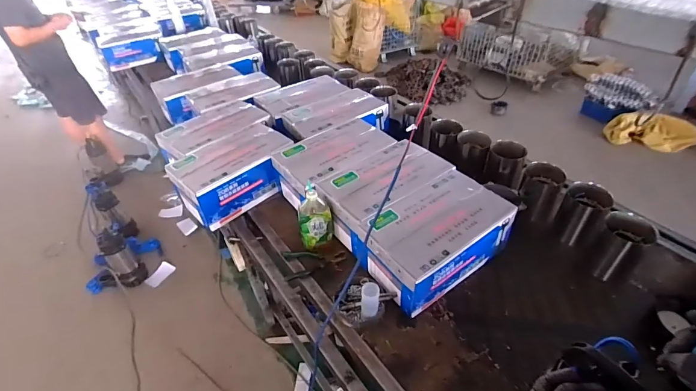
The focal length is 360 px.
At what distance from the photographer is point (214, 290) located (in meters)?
2.06

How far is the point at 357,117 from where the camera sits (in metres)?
1.47

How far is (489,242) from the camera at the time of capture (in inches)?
40.05

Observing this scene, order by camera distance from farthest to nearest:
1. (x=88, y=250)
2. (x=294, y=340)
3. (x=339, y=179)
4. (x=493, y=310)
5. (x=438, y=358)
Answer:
1. (x=88, y=250)
2. (x=294, y=340)
3. (x=339, y=179)
4. (x=493, y=310)
5. (x=438, y=358)

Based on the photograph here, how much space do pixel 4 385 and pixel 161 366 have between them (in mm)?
827

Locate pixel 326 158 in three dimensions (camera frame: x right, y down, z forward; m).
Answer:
(-0.073, -0.131, 1.259)

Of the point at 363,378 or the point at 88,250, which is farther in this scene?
the point at 88,250

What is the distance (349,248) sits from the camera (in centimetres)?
115.0

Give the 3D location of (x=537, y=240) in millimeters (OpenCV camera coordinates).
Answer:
(637, 152, 1207)

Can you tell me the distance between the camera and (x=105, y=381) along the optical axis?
171.6cm

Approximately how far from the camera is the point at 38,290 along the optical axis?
2.14 meters

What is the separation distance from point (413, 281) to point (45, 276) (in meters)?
2.45

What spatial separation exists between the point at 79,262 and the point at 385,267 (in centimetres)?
225.4

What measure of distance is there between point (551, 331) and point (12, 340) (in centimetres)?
256.9

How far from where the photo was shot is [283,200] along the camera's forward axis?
1376 millimetres

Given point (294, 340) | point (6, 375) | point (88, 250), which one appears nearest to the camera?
point (294, 340)

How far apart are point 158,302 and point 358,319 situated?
1.53 m

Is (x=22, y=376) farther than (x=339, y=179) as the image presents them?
Yes

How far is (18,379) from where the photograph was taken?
179.4cm

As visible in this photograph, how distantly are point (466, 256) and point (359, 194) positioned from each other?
0.36 m

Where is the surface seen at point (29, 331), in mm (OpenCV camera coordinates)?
(-1744, 743, 1964)

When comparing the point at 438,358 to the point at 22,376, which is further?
the point at 22,376

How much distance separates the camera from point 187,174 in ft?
3.96
